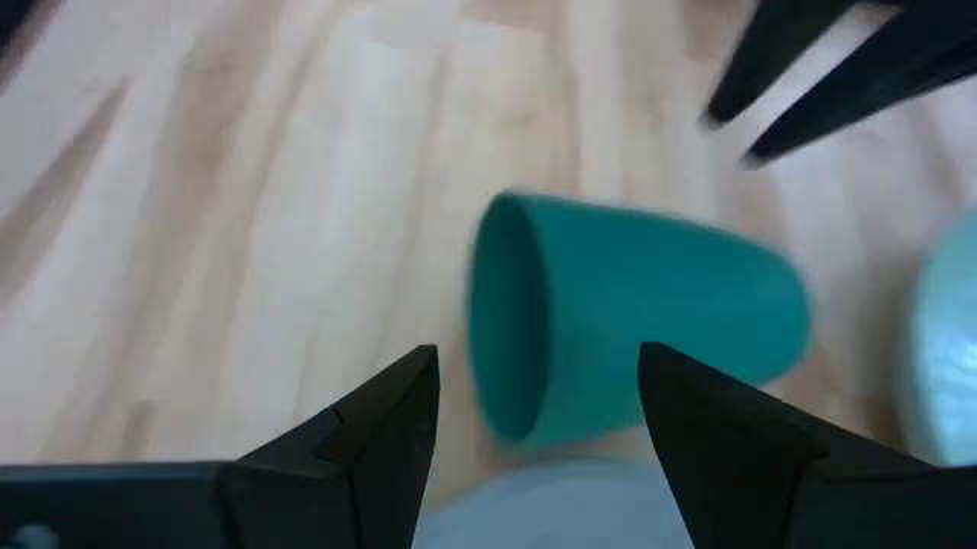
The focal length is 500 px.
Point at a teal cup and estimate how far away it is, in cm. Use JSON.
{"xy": [602, 279], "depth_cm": 13.0}
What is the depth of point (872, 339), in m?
0.227
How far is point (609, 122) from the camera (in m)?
0.252
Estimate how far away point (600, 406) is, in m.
0.132
